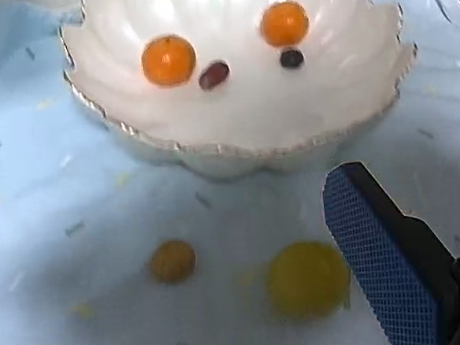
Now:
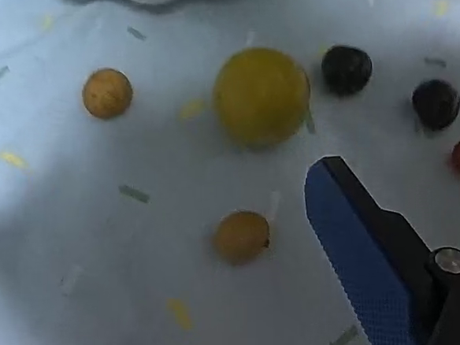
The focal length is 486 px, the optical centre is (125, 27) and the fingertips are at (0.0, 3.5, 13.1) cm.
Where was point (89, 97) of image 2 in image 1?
[157, 265]
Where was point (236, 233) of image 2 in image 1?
out of view
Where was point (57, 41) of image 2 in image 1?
[130, 200]
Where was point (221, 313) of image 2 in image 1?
out of view
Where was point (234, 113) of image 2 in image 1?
[284, 297]
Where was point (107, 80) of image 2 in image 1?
[175, 252]
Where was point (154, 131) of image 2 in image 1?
[212, 298]
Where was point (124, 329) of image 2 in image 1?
out of view
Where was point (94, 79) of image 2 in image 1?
[163, 249]
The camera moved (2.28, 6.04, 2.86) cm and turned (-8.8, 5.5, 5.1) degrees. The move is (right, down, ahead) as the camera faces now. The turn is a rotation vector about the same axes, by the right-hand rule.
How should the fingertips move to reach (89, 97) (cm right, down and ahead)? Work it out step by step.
In image 1: (157, 265)
Lens distortion: too large to triangulate
Estimated depth ≈ 25.1 cm
Right of the camera = (x - centre x) * depth / focal length = (89 - 125) * 25.1 / 486 = -1.9 cm
Down from the camera = (y - centre y) * depth / focal length = (97 - 27) * 25.1 / 486 = 3.6 cm
From the fingertips = (right, down, depth) - fingertips = (-1.9, 3.6, 25.1) - (0.0, 3.5, 13.1) = (-1.9, 0.1, 12.0) cm
Would the fingertips close on that exact spot? no
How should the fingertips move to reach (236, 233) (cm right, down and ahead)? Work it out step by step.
In image 1: out of view, so can't triangulate
Estimated depth ≈ 18.4 cm
Right of the camera ≈ 4.6 cm
Down from the camera ≈ 8.5 cm
From the fingertips = (right, down, depth) - fingertips = (4.6, 8.5, 18.4) - (0.0, 3.5, 13.1) = (4.6, 5.0, 5.3) cm
Would the fingertips close on that exact spot? no
